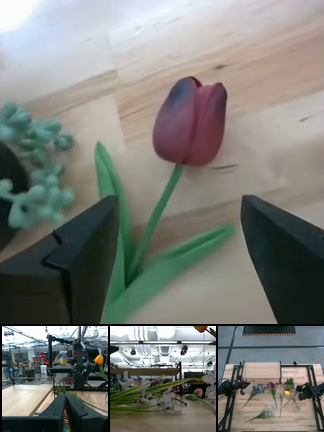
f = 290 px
Input: Compute the left/right, up/down and forward/back components of the move to the dark red tulip @ column 190, row 120, in the hand frame. [cm] Use signs: + is right and up and forward.
Output: 0.4, 2.3, 4.6
